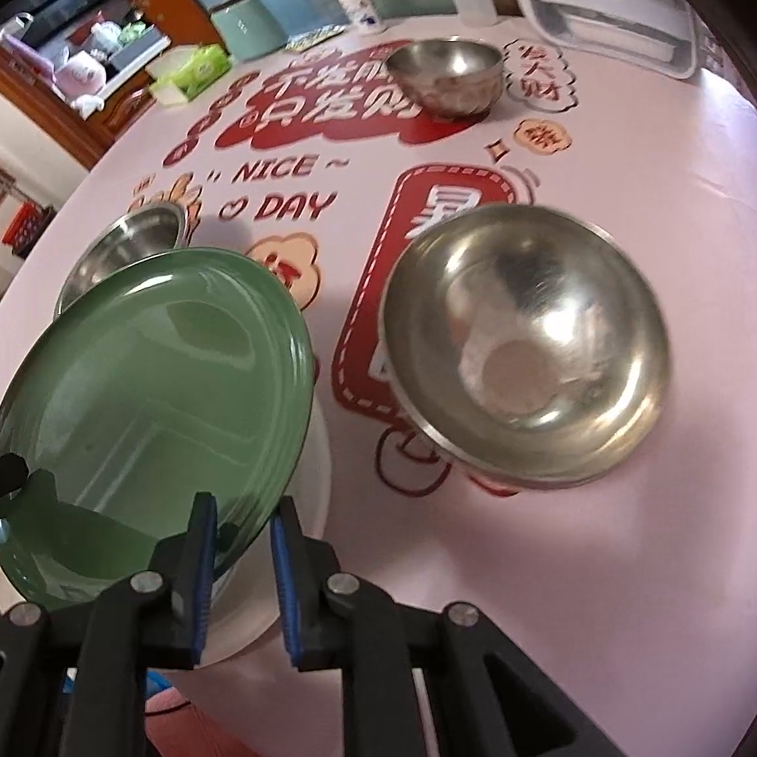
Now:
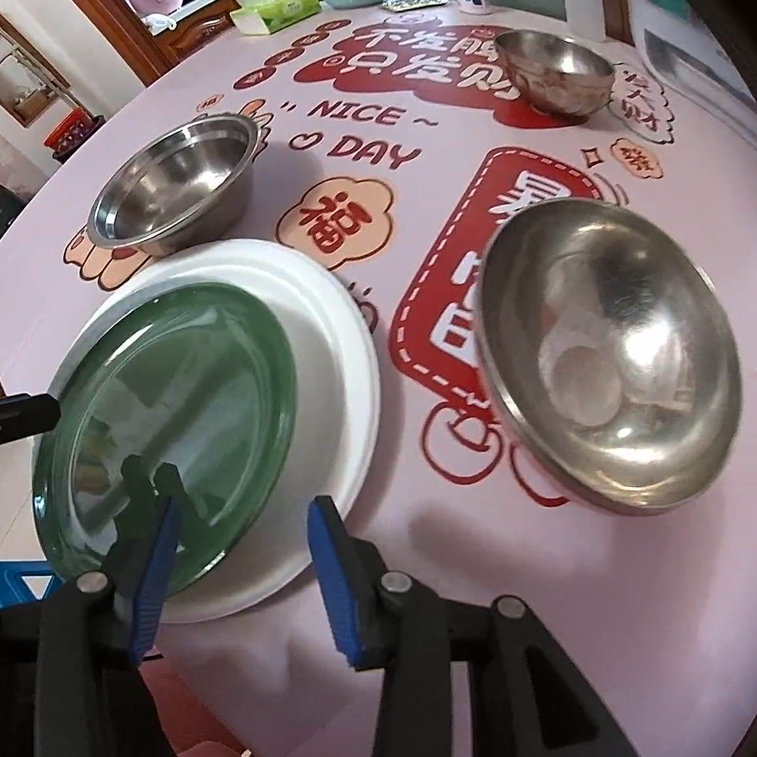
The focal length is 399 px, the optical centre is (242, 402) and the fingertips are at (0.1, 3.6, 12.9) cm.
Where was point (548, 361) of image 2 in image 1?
[470, 369]
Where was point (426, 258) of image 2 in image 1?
[354, 299]
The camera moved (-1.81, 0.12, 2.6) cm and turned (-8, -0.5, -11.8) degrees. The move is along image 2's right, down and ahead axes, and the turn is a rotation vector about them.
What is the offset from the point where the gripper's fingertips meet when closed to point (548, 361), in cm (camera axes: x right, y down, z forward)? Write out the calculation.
Match in image 1: (470, 369)
Lens distortion: too large to triangulate
Estimated depth ≈ 12.3 cm
Right of the camera ≈ 12.1 cm
Down from the camera ≈ -1.6 cm
Offset = (right, down, depth) - fingertips = (12.1, -1.6, 12.3) - (0.1, 3.6, 12.9) = (12.0, -5.2, -0.6) cm
Is that point where the fingertips would close? no
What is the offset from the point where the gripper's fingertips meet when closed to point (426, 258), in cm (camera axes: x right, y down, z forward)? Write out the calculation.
Match in image 1: (354, 299)
Lens distortion: too large to triangulate
Estimated depth ≈ 19.8 cm
Right of the camera ≈ 10.4 cm
Down from the camera ≈ -8.1 cm
Offset = (right, down, depth) - fingertips = (10.4, -8.1, 19.8) - (0.1, 3.6, 12.9) = (10.3, -11.7, 6.9) cm
Is that point where the fingertips would close? no
